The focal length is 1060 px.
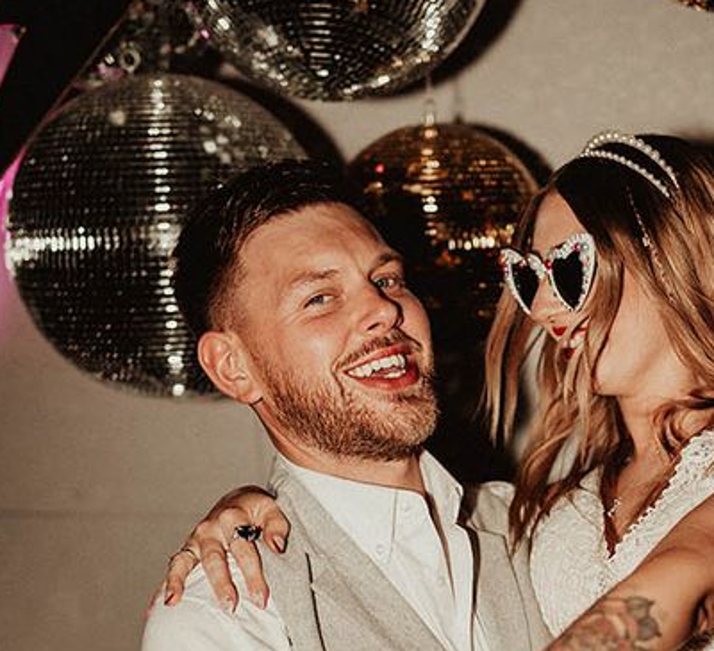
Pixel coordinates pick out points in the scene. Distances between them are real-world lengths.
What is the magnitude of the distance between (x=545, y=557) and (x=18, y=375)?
2517mm

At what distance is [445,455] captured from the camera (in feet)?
10.3

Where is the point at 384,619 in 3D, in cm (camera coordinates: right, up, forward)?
(5, -50, 183)

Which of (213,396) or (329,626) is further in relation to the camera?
(213,396)

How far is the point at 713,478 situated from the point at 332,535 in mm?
668

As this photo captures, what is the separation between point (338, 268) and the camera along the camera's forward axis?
7.07ft

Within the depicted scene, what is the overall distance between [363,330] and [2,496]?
2382mm

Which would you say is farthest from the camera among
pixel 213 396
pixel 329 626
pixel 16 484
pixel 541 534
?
pixel 16 484

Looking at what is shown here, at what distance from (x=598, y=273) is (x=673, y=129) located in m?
1.28

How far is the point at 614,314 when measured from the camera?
2.02 meters

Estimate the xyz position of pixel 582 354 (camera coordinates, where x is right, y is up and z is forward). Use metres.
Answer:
(0.45, -0.06, 2.08)

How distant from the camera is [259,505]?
2034mm

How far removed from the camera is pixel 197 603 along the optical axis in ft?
6.09

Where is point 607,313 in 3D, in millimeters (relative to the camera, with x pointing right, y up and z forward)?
(482, 24, 2009)

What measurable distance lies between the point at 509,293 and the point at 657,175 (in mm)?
465

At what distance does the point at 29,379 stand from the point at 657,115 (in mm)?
2394

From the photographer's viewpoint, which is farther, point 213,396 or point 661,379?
point 213,396

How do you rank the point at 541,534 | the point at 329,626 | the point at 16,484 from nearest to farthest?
the point at 329,626, the point at 541,534, the point at 16,484

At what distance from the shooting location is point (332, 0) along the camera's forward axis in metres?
1.87

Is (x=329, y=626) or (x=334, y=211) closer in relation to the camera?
(x=329, y=626)

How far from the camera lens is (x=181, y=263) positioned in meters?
2.30

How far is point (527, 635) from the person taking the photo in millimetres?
1992

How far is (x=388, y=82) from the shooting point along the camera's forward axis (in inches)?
82.8
